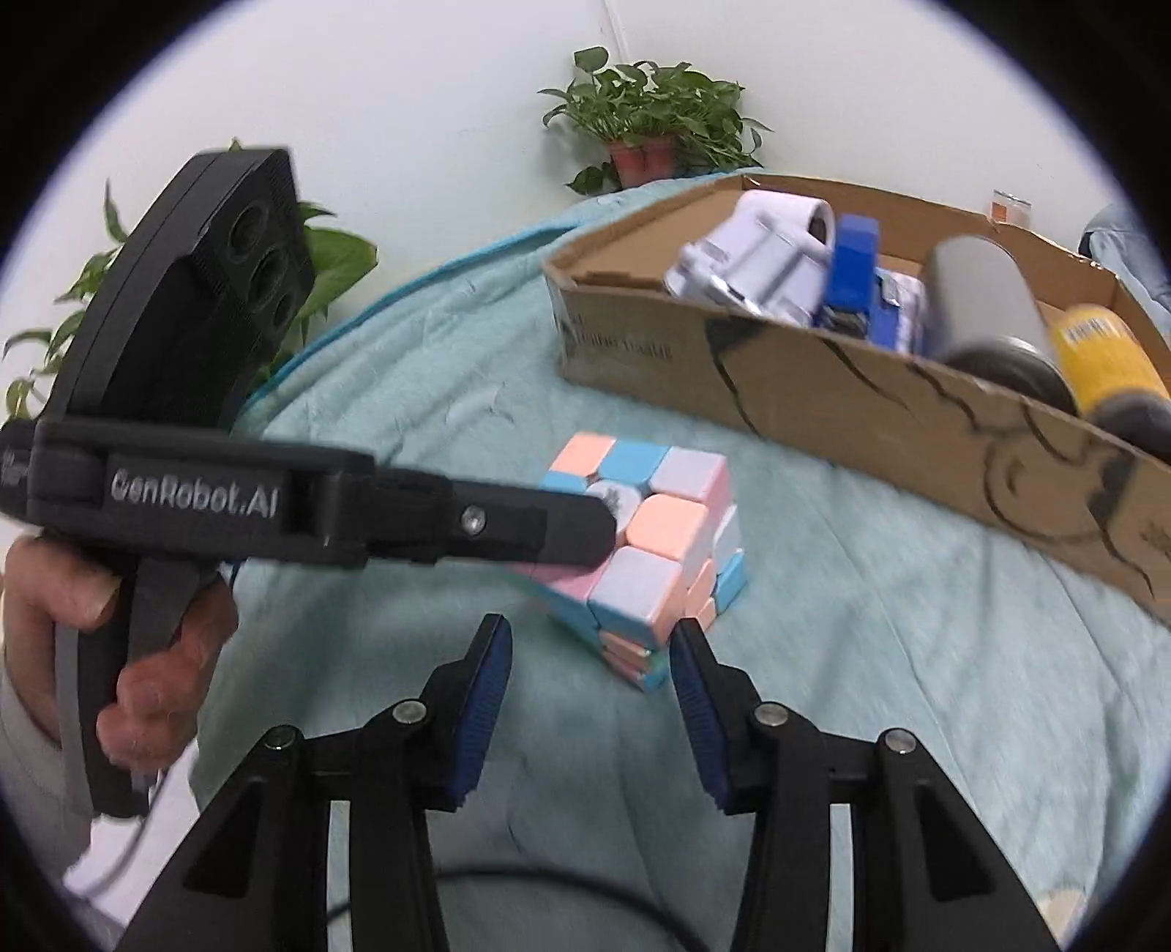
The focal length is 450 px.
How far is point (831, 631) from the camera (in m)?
0.142
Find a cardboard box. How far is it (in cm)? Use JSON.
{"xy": [957, 460], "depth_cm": 14.1}
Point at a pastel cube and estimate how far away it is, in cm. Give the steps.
Position in the image: (640, 593)
Endpoints: (623, 637), (655, 554)
Apparent span = sqrt((655 - 623)^2 + (637 - 554)^2) = 89 px
True span ≈ 2.4 cm
Depth = focal length * true span / apparent span = 450 * 2.4 / 89 = 12.1 cm
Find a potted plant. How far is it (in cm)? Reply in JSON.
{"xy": [656, 143], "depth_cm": 69.6}
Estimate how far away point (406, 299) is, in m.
0.427
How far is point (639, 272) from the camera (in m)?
0.232
